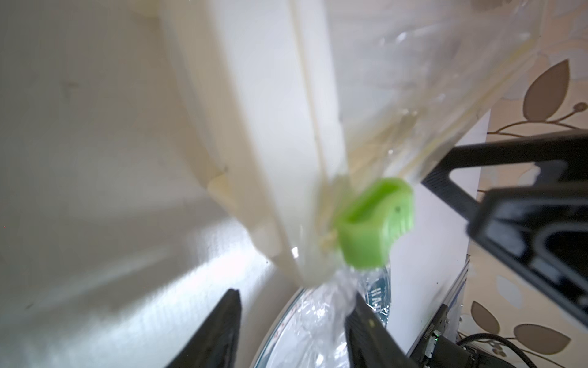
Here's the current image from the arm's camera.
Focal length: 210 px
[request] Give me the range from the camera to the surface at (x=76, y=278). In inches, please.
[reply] The distance between the lens and the surface at (x=76, y=278) is 3.0 in.
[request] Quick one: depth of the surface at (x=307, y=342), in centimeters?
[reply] The range from the camera to the surface at (x=307, y=342) is 16.8 cm.
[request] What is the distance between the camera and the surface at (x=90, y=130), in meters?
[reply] The z-distance from the camera to the surface at (x=90, y=130) is 0.072 m.
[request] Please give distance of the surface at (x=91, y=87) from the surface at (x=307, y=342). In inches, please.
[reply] Between the surface at (x=91, y=87) and the surface at (x=307, y=342), the distance is 7.8 in.
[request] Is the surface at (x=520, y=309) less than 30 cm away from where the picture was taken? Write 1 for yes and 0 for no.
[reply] 0
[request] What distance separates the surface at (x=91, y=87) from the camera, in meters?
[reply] Looking through the camera, the surface at (x=91, y=87) is about 0.070 m away.
